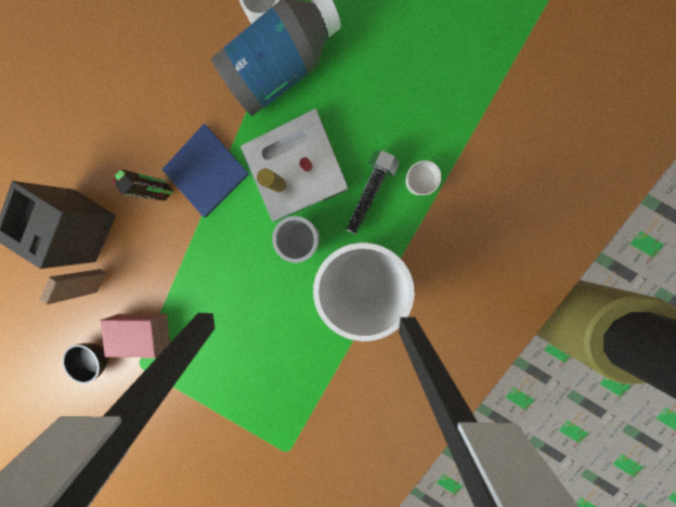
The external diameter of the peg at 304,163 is 0.5 inches.
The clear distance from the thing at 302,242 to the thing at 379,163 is 1.1 inches.
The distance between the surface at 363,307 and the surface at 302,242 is 3.9 inches.
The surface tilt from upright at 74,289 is 0 deg.
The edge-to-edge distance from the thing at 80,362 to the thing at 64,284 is 2.5 inches.
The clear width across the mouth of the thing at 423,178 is 1.2 inches.
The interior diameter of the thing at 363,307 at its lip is 2.9 inches.
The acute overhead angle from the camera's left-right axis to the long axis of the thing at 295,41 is 32 deg.
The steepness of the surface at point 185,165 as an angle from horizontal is 0 deg.
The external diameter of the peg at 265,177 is 0.6 inches.
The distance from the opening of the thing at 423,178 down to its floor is 0.5 inches.
